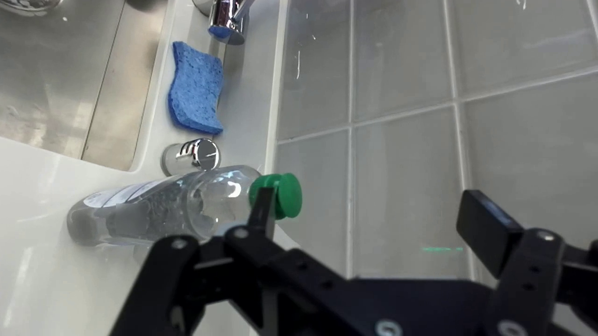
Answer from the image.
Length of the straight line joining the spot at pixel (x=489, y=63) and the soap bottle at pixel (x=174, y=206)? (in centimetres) around 28.0 centimeters
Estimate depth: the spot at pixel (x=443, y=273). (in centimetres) around 26.8 centimeters
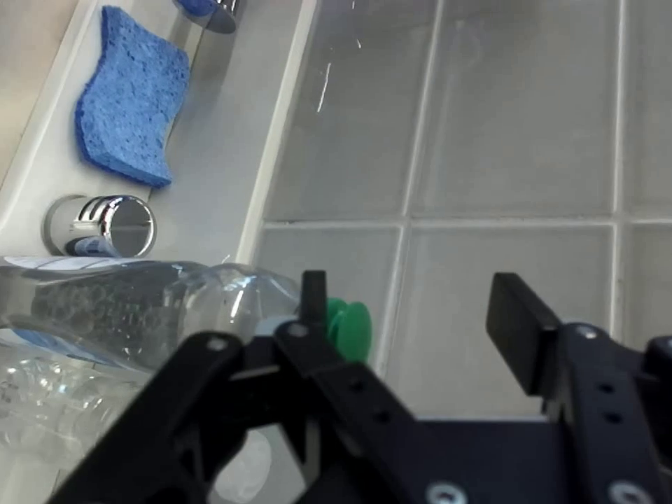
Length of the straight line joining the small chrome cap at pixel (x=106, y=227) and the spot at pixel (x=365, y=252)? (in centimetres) around 15.0 centimeters
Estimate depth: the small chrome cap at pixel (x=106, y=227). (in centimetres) around 29.2 centimeters
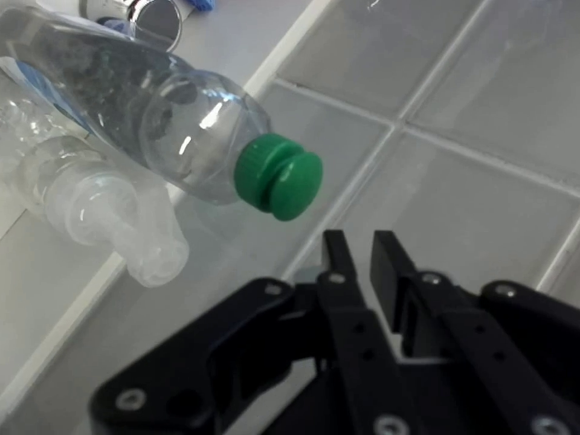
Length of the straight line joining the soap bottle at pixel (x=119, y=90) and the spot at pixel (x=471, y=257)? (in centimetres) around 17.4 centimeters
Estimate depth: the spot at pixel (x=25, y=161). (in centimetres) around 23.8 centimeters
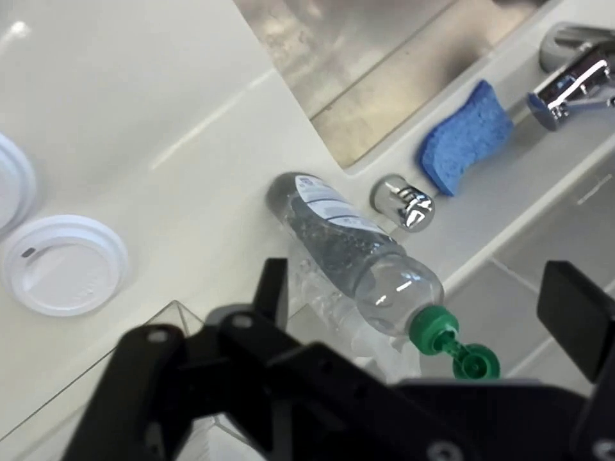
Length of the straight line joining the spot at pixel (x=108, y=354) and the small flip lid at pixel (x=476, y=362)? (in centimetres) around 33.8 centimeters
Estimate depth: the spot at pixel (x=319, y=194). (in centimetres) around 39.5 centimeters
